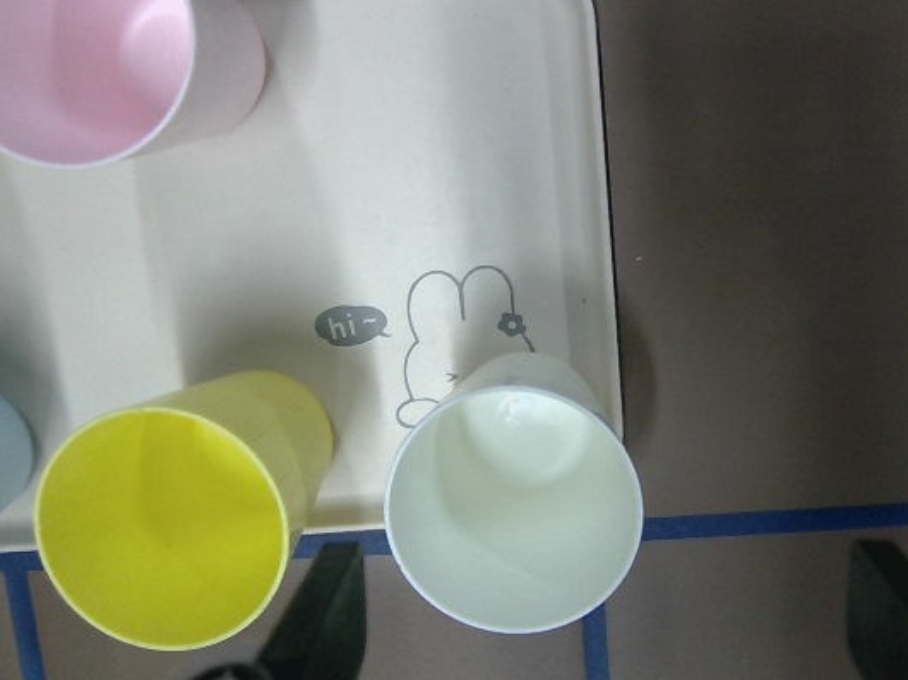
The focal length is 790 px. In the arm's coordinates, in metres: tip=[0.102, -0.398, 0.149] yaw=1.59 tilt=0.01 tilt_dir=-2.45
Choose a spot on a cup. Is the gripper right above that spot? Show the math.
Cup: pixel (173, 507)
Where the gripper would land: (590, 382)
Error right in the image ≈ -0.151 m
Error up in the image ≈ -0.037 m
Image right, in the arm's axes = (cos(yaw), sin(yaw)) = (cos(1.59), sin(1.59)) = (-0.019, 1.000)
Image up, in the arm's axes = (-sin(yaw), cos(yaw)) = (-1.000, -0.019)
Move = error right × image right + error up × image up = -0.151 × (-0.019, 1.000) + (-0.037) × (-1.000, -0.019) = (0.040, -0.150) m
Goal = tip + move = (0.102, -0.398) + (0.040, -0.150) = (0.142, -0.548) m
Length of the move = √(0.040² + (-0.150)²) = 0.155 m
Lined up (within 0.02 m)? 0.155 ≥ 0.02, so no
